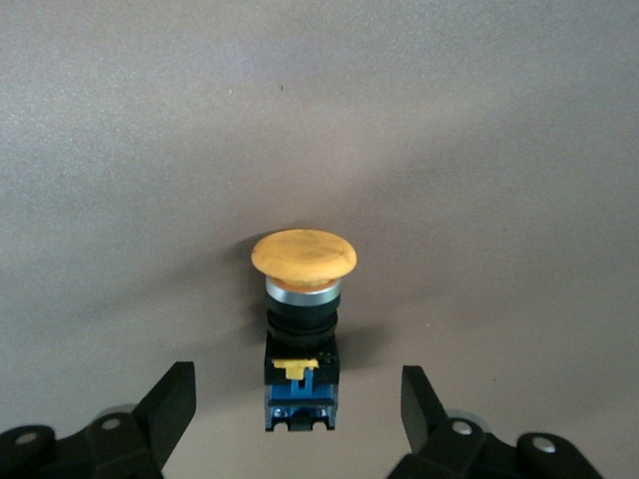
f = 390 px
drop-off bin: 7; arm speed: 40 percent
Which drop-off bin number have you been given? The drop-off bin is number 7.
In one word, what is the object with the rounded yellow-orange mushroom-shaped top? Button
From the camera's point of view, is the spot at (23, 431) or the spot at (430, 295) farther away? spot at (430, 295)
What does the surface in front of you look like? It is a plain, smooth greyish surface.
So how far away from us is the button at (303, 319) in this picture? (in centimeters) 14.2
Estimate the camera's range to the spot at (559, 146). (in centimeters) 15.3
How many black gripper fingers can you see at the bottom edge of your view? There are two black gripper fingers.
From where the camera sits, does the spot at (30, 406) lie nearer than the spot at (607, 70)? Write 1 for yes and 0 for no. 0
